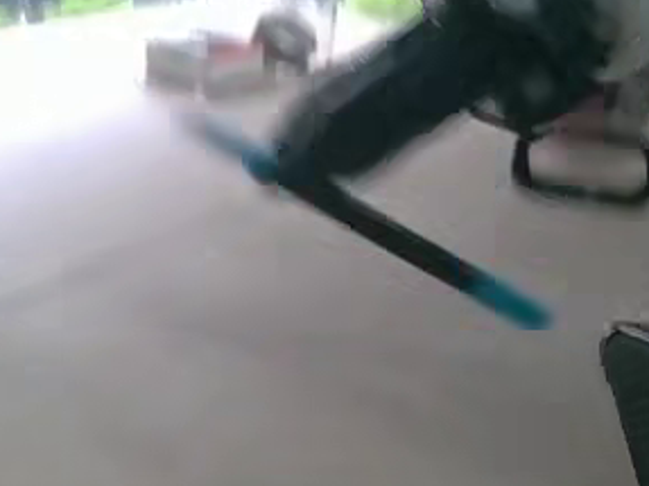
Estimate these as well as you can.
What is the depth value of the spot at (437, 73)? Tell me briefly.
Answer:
The spot at (437, 73) appears at a camera distance of 27.4 centimetres.
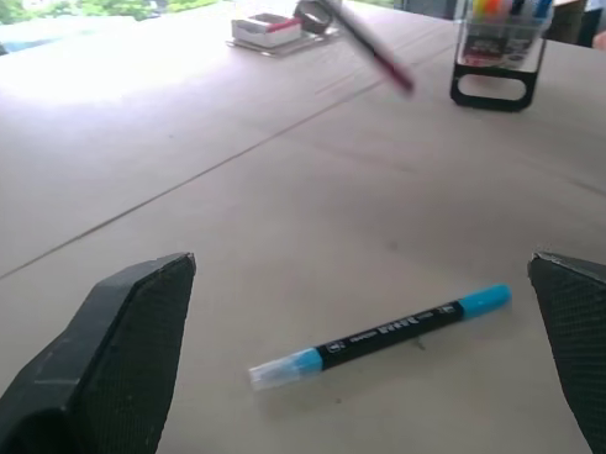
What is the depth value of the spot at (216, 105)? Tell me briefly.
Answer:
The spot at (216, 105) appears at a camera distance of 48.7 centimetres.
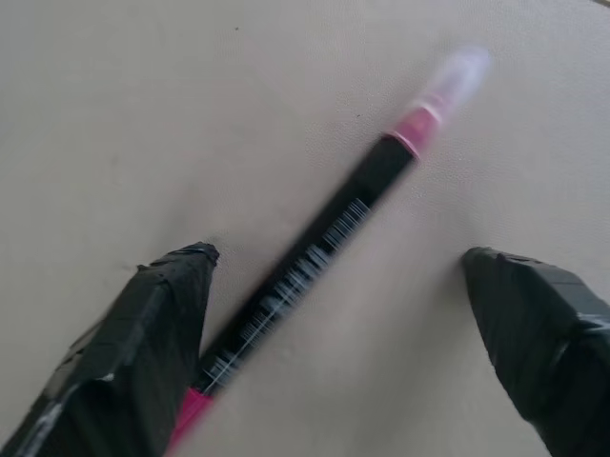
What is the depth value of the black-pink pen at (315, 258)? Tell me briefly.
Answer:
The black-pink pen at (315, 258) appears at a camera distance of 10.0 centimetres.
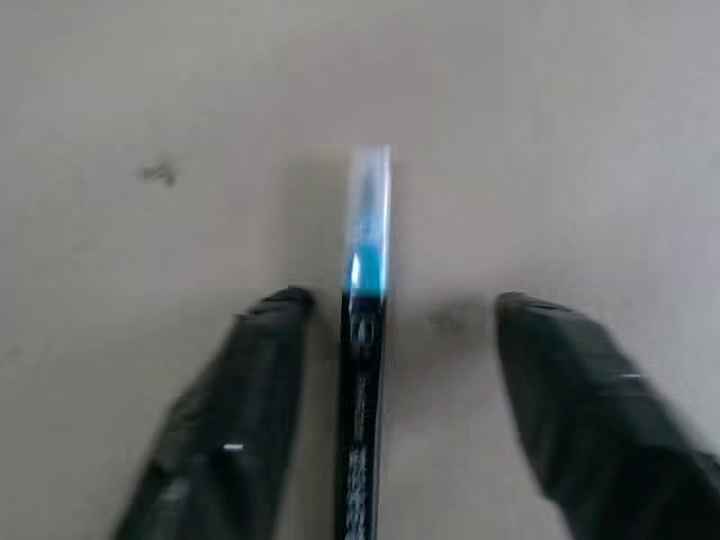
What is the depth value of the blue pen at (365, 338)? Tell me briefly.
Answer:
The blue pen at (365, 338) appears at a camera distance of 9.7 centimetres.
